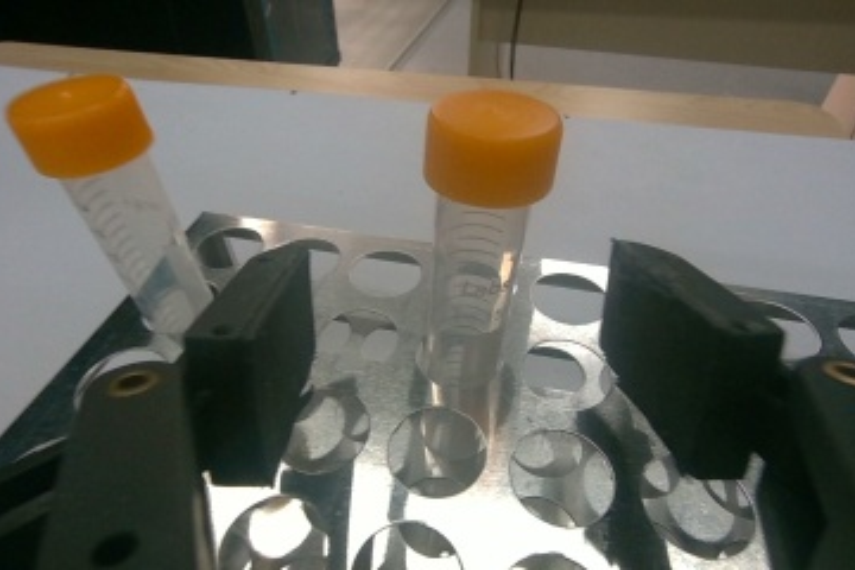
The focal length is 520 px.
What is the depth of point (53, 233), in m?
0.272
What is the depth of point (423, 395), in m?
0.091
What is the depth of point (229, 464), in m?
0.075
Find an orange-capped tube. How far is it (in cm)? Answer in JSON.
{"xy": [495, 129], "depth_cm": 7.7}
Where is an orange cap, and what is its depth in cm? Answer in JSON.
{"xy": [77, 122], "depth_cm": 8.7}
